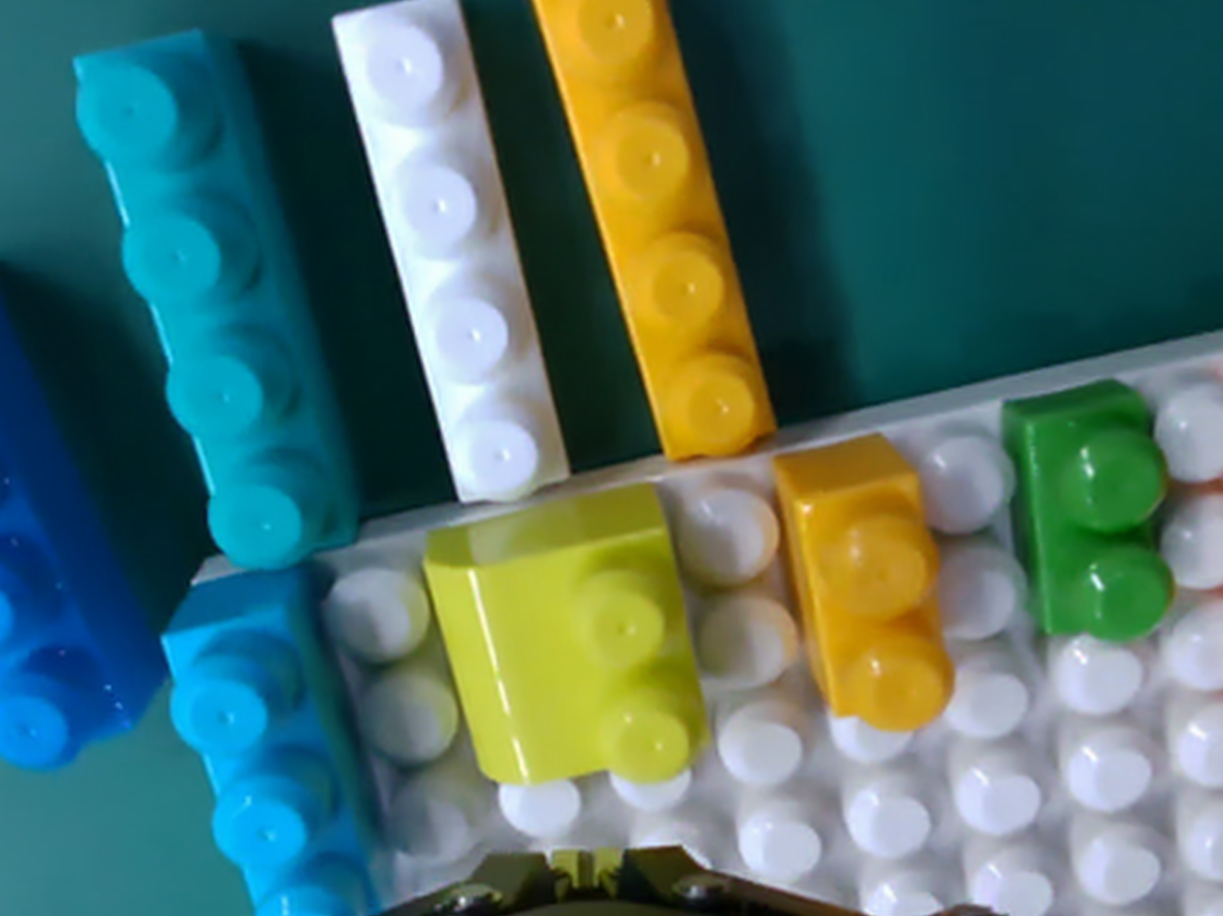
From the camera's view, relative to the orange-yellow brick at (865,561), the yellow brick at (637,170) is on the left.
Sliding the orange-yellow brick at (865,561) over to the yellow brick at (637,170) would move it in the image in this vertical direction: up.
